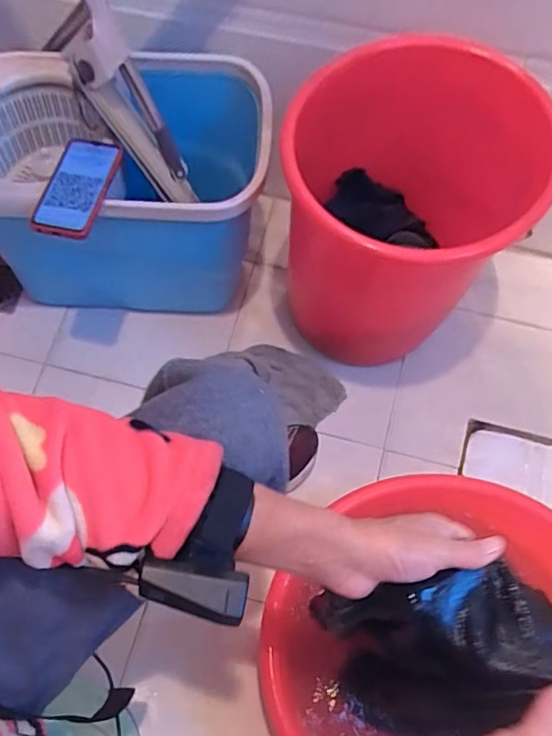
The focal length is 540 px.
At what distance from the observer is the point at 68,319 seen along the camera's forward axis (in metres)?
1.07

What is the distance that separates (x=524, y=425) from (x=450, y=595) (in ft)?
2.34

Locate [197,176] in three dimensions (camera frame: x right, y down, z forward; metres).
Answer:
(-0.157, -0.312, 1.124)

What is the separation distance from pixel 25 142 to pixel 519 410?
3.202 feet

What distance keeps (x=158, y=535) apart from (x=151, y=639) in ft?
1.70

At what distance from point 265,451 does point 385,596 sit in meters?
0.14

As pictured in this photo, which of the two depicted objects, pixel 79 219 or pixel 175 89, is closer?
pixel 79 219

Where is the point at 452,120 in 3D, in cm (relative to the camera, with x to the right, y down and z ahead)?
(24.7, -32.1, 96.9)

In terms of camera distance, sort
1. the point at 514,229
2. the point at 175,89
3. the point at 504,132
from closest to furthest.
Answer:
the point at 514,229
the point at 504,132
the point at 175,89

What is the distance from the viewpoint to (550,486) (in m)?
0.97

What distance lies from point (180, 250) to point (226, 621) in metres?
0.68

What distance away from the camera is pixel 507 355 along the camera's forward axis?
1.08 m

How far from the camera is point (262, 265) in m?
1.17

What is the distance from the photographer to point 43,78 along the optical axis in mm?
978

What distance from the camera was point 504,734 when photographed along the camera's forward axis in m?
0.28

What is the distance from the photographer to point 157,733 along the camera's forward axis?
64.5 centimetres

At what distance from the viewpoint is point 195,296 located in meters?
1.03

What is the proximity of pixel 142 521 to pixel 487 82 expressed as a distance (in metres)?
0.83

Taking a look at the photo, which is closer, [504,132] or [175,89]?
[504,132]

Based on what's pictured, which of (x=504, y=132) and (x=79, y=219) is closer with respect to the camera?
(x=79, y=219)

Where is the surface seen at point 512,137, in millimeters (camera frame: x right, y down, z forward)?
(324, -285, 937)

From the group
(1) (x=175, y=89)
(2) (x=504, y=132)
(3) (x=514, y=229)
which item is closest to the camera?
(3) (x=514, y=229)

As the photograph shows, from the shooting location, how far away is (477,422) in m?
1.00
